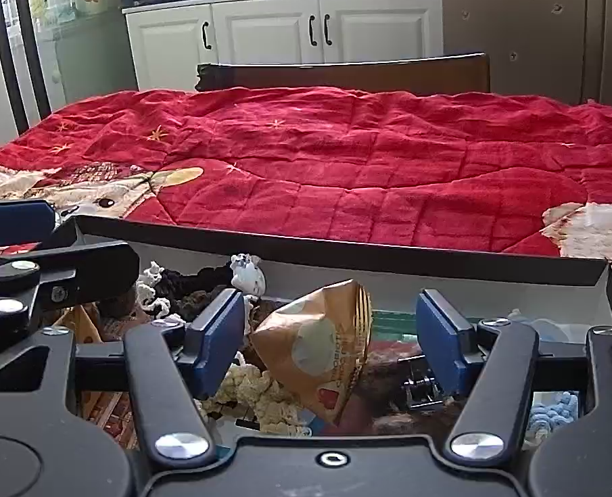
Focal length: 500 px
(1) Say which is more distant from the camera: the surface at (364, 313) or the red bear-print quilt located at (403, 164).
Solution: red bear-print quilt located at (403, 164)
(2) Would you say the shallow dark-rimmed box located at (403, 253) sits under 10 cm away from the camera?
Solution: No.
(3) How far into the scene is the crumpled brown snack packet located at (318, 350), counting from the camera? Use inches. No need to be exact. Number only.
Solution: 7
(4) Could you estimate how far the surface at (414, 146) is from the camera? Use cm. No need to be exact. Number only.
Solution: 42
